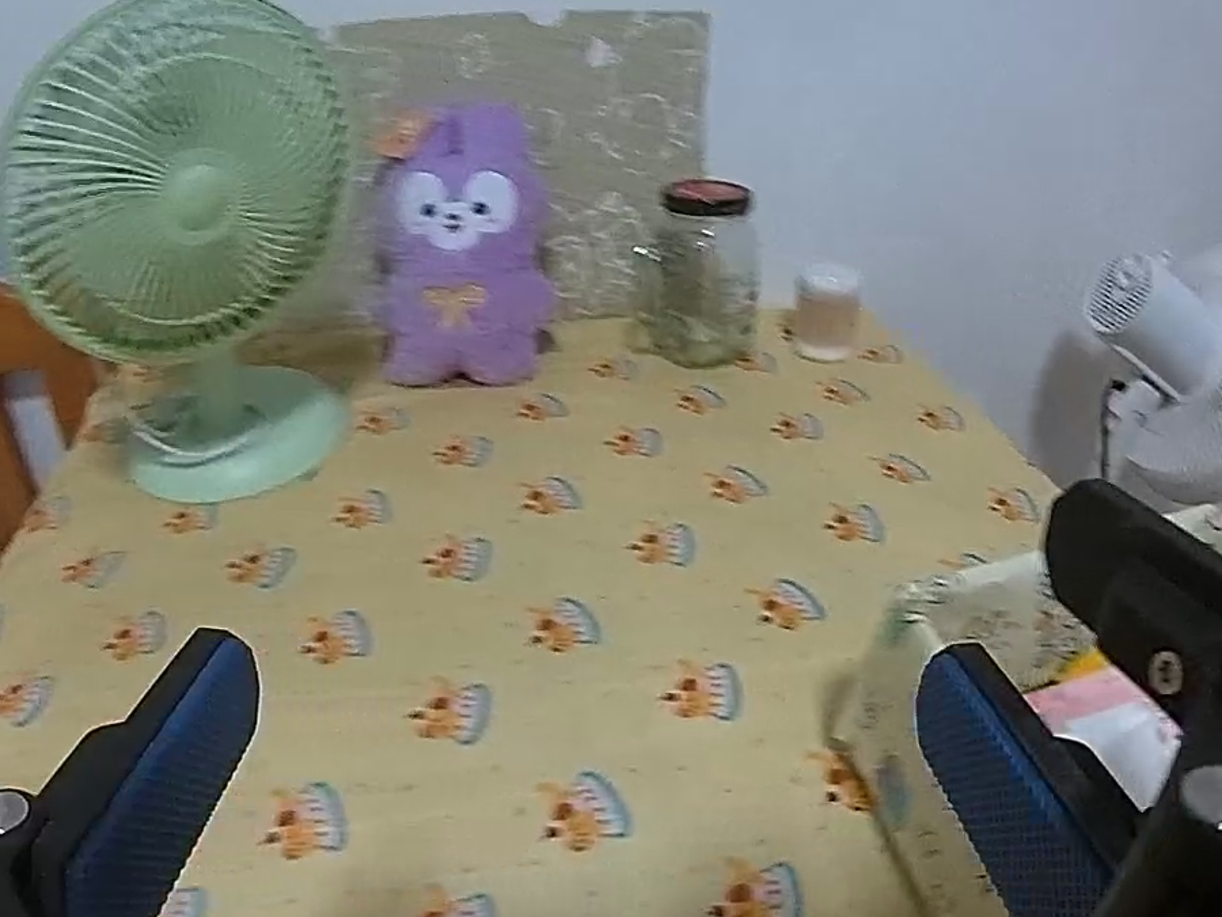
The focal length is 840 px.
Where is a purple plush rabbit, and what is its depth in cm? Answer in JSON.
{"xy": [471, 303], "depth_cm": 62.5}
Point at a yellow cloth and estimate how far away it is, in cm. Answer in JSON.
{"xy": [584, 603], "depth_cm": 43.1}
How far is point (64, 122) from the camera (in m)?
0.345
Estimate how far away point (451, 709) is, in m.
0.367
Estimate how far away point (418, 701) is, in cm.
37.1
